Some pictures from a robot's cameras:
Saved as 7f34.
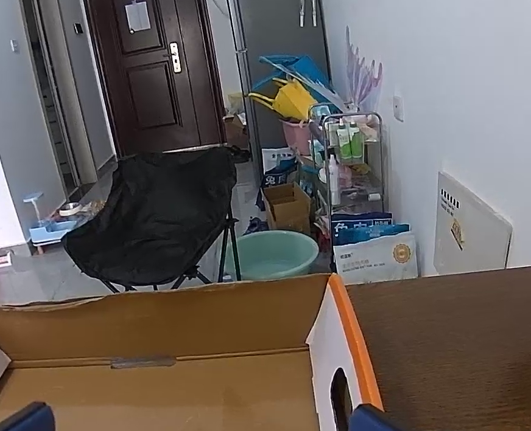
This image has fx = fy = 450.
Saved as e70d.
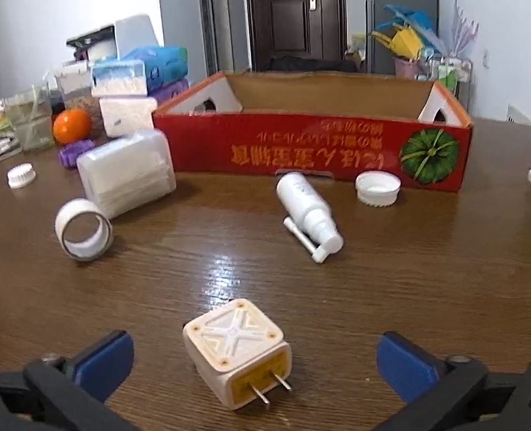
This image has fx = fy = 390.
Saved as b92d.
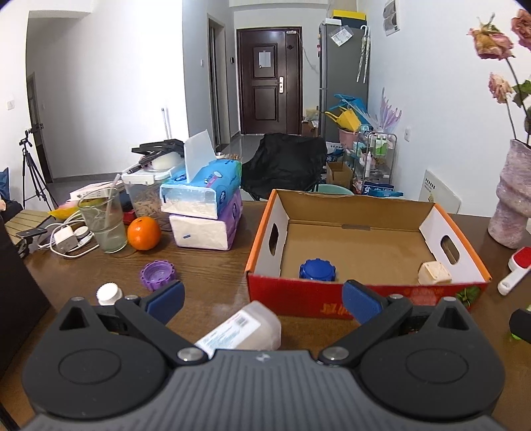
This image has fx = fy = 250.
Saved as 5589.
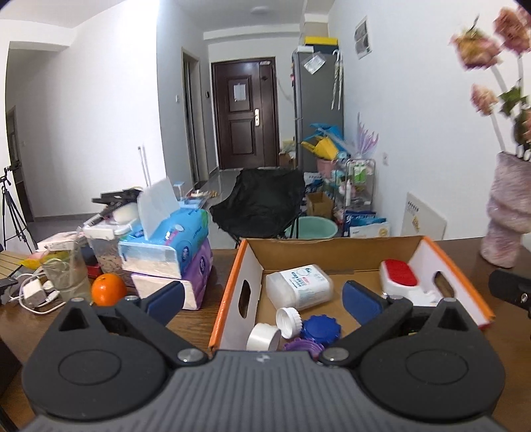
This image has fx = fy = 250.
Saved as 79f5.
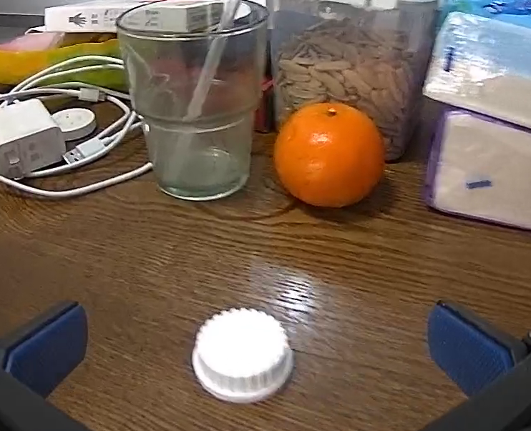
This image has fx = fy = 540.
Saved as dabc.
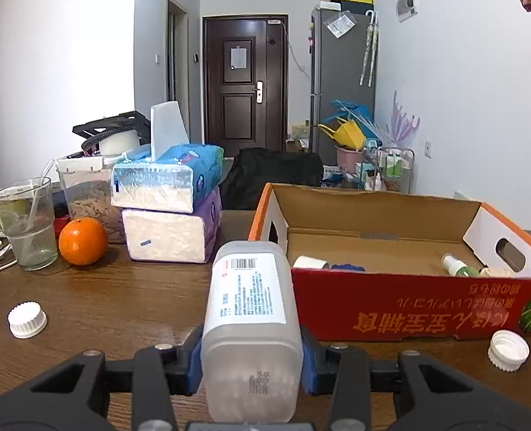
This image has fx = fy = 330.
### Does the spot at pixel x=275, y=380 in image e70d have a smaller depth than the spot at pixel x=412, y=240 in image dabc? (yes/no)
Yes

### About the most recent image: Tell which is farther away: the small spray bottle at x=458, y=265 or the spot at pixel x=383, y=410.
The small spray bottle at x=458, y=265

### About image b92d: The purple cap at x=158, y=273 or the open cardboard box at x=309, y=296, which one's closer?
The open cardboard box

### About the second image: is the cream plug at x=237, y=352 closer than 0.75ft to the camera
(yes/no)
Yes

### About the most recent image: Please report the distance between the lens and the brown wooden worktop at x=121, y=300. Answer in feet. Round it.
Roughly 1ft

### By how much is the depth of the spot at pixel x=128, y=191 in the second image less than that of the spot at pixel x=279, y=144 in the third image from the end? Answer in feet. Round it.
14ft

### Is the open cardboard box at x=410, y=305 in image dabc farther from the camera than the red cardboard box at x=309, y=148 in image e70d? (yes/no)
No

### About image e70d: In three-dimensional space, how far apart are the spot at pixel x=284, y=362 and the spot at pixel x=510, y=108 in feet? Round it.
Roughly 5ft

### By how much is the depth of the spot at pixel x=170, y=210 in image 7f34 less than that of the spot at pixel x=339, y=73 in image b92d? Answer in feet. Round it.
3ft

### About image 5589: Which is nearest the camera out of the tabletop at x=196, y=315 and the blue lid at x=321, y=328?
The blue lid

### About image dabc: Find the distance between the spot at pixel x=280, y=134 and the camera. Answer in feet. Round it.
Roughly 15ft

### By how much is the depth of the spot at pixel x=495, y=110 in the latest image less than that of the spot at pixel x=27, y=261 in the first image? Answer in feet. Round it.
5ft

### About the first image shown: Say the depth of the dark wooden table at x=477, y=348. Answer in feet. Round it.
Roughly 1ft

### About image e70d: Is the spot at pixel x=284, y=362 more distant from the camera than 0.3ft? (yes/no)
Yes

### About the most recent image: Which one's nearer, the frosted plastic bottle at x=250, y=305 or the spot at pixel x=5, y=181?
The frosted plastic bottle at x=250, y=305

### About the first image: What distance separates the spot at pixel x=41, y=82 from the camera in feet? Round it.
Roughly 10ft

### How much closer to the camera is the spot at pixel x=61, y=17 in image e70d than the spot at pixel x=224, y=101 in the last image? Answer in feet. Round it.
6ft

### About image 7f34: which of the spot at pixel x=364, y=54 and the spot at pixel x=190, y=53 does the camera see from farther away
The spot at pixel x=190, y=53

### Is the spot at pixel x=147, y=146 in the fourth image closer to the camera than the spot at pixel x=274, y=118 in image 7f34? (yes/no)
Yes

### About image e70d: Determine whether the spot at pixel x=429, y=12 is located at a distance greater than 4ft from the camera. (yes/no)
Yes

